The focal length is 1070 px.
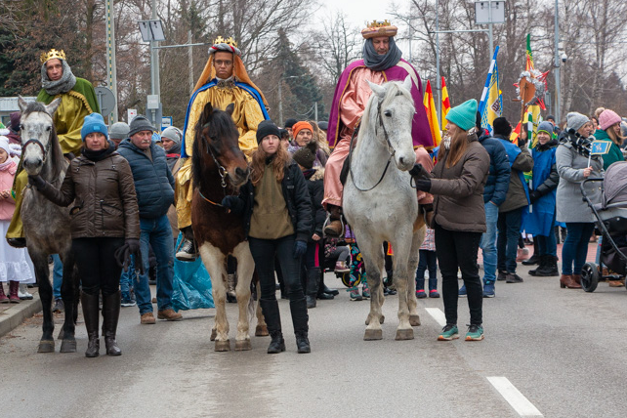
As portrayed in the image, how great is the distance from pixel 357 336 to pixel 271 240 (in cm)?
158

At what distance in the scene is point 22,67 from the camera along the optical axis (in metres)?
39.0

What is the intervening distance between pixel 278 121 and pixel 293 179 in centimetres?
6797

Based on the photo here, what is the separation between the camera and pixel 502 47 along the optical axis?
186 feet

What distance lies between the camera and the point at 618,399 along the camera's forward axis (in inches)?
280

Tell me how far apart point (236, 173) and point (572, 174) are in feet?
20.6

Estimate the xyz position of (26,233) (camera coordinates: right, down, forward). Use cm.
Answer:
(-267, 23, 994)

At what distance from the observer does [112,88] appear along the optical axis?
25.2 m

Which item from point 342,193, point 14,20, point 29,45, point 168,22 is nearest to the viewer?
point 342,193

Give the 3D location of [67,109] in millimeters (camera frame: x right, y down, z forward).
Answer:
(-2574, -1039, 11163)

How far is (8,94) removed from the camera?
38527mm

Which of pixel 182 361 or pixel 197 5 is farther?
pixel 197 5

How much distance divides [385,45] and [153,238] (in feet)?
11.0

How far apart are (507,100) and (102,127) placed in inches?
2080

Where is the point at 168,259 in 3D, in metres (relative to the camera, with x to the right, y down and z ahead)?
(-1.62, 0.56, 11.97)

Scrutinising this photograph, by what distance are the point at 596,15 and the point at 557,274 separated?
4358 centimetres

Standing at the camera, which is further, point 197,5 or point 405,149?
point 197,5

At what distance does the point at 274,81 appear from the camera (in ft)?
208

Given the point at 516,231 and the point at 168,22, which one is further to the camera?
the point at 168,22

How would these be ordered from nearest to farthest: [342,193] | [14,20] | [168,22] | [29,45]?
[342,193] < [14,20] < [29,45] < [168,22]

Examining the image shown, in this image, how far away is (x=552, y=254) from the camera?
15.9 meters

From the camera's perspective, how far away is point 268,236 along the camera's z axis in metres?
9.16

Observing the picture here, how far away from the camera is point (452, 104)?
58855 millimetres
